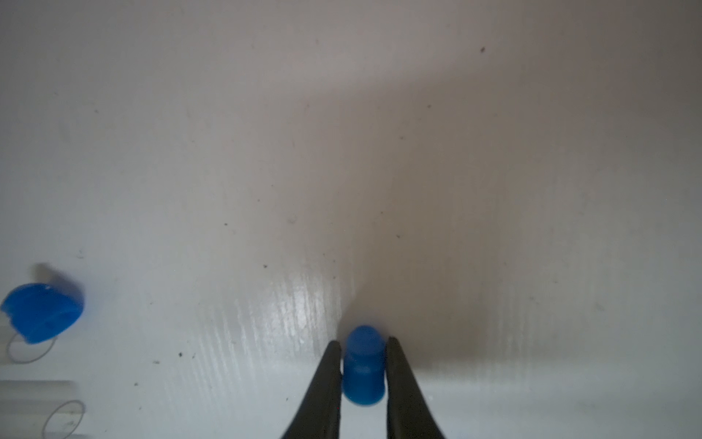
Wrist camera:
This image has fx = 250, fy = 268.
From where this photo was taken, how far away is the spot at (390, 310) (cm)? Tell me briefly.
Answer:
9.7 cm or so.
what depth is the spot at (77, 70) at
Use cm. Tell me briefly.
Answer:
I'd say 8.8 cm.
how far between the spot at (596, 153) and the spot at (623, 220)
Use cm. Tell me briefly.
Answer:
Close to 2.4 cm.
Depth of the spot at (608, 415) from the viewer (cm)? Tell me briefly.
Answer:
Estimated at 9.4 cm.
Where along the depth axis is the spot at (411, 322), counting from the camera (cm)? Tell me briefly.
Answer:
Its depth is about 9.7 cm.
